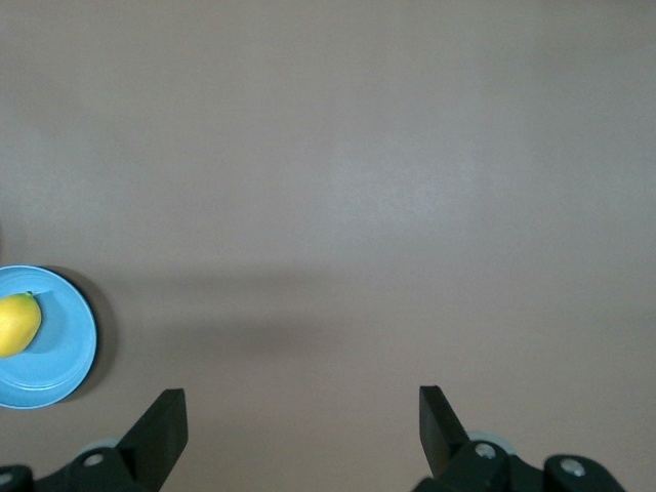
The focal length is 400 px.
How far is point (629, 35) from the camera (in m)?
0.54
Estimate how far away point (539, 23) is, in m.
0.54
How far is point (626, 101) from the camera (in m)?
0.54
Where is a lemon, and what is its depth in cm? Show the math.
Position in the image: (15, 323)
Edges: (21, 294), (21, 351)
Size in the image = 351 - 294 = 57 px
Actual size ≈ 7.5 cm
Distance from the camera = focal length * actual size / size in the image = 400 * 7.5 / 57 = 52.6 cm
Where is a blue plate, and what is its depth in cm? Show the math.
Position in the image: (62, 350)
Edges: (48, 271), (48, 404)
Size in the image = 404 - 271 = 133 px
Actual size ≈ 18.4 cm
Distance from the camera = focal length * actual size / size in the image = 400 * 18.4 / 133 = 55.3 cm
